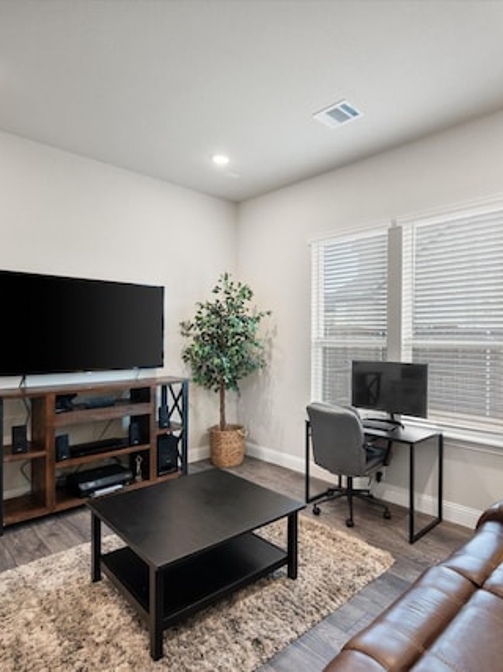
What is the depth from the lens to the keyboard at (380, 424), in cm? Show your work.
Edges: (362, 425), (404, 425)
Real span parallel to the image plane ≈ 31.7 cm
Apparent span = 404 − 362 = 42 px
Focal length ≈ 420 px
Depth = focal length × real span ÷ apparent span = 420 × 31.7 ÷ 42 = 317.0 cm
